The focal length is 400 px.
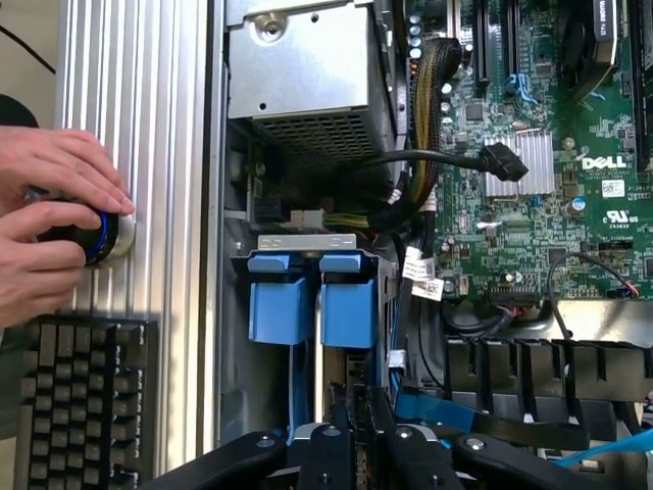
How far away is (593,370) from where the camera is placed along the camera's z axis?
200 mm

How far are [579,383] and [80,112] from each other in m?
0.481

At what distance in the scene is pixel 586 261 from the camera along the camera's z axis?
10.69 inches

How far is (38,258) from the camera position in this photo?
304 mm

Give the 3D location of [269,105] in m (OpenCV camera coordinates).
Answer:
(-0.024, -0.062, 0.173)

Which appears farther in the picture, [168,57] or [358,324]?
[168,57]

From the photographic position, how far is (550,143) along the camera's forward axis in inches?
10.87

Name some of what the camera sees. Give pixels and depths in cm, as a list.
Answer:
- keyboard (83, 398): 34.1 cm

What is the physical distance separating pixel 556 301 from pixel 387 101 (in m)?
0.177

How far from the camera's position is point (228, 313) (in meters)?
0.185

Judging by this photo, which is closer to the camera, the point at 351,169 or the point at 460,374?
the point at 460,374

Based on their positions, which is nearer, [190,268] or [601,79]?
[601,79]

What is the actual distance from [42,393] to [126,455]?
98 millimetres

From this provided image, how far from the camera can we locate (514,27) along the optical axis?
28.8 cm

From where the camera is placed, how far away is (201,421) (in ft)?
1.177

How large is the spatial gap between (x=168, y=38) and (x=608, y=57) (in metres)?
0.370

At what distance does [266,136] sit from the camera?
195 mm

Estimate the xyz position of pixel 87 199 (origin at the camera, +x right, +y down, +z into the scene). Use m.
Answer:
(-0.200, -0.042, 0.333)
